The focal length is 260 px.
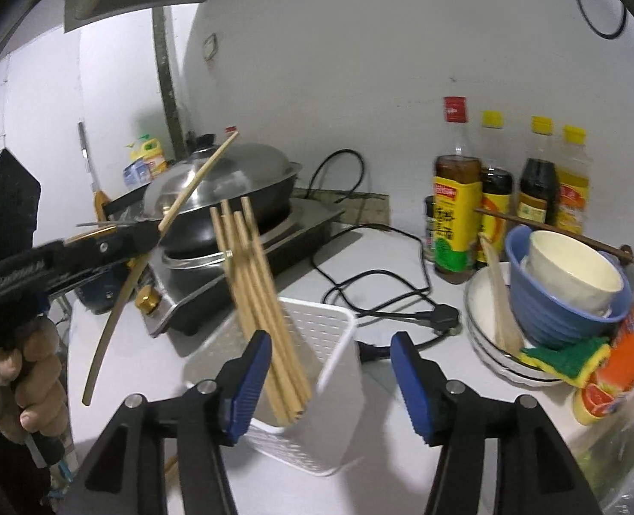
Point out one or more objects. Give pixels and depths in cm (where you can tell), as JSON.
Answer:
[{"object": "chopsticks", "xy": [261, 309], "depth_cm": 20.2}, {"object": "black cable", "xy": [381, 288]}, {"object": "white holder", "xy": [326, 356]}, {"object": "tabletop", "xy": [389, 450], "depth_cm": 17.7}]

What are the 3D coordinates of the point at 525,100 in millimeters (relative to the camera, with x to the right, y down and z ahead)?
(303, -238, 242)

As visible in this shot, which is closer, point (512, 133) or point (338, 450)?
point (338, 450)

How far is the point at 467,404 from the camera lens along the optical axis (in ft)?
0.207

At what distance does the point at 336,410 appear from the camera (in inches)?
6.13

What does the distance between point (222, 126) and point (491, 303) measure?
93.4 centimetres

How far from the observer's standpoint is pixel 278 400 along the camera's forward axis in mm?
182

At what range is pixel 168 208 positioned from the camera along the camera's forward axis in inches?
13.72

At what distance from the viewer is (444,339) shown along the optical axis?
0.273 m

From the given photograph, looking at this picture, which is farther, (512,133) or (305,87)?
(305,87)

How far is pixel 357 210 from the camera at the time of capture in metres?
0.574

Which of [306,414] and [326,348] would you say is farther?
[326,348]

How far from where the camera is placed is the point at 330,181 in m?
0.605

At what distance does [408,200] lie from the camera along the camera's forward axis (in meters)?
0.489

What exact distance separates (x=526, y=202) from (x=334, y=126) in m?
0.412

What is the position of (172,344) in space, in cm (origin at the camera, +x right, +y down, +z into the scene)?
(-22.8, 13.3, 35.0)

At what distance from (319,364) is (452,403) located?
18.0 cm

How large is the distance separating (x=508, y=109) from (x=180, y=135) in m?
1.120
